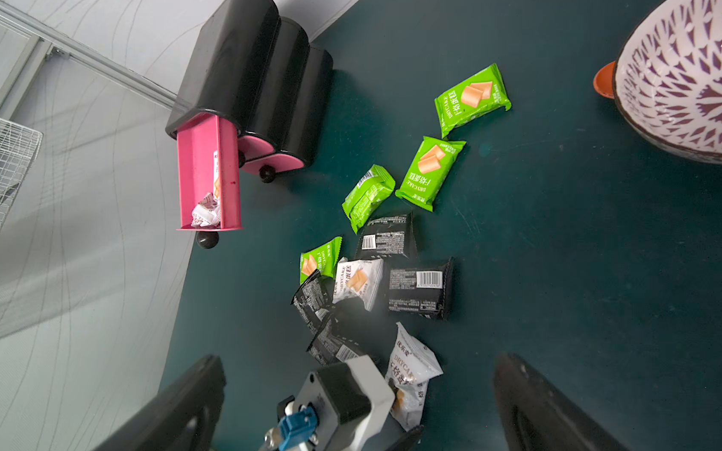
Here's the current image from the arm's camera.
- pixel [349, 135] depth estimate: 44.2cm
- pixel [463, 429] depth value: 25.0cm
- pixel [349, 135] to pixel [495, 118] dist: 21.3cm
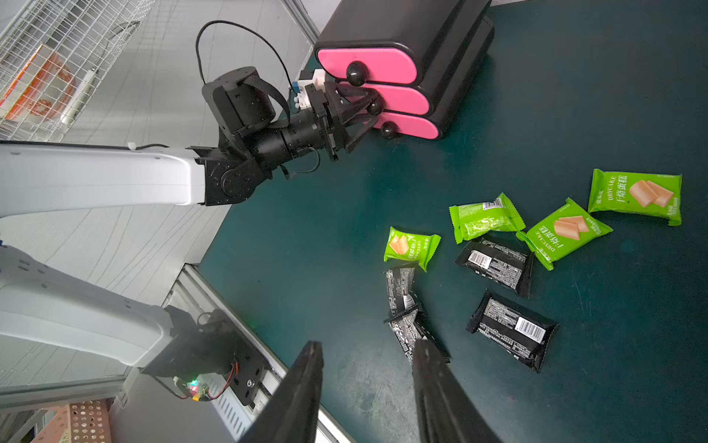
- pixel [547, 170] depth estimate: 34.5cm
- pixel [564, 258] depth value: 30.1cm
- pixel [256, 24] to pixel [457, 184] dist: 69.2cm
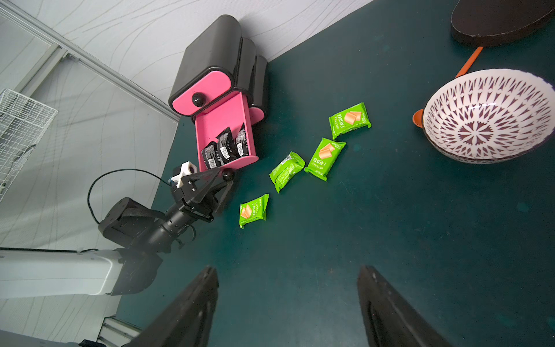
- pixel [371, 302] depth estimate: 8.8cm
- pixel [410, 155] depth value: 31.1cm
- pixel [410, 155] to pixel [418, 234] dist: 11.4cm
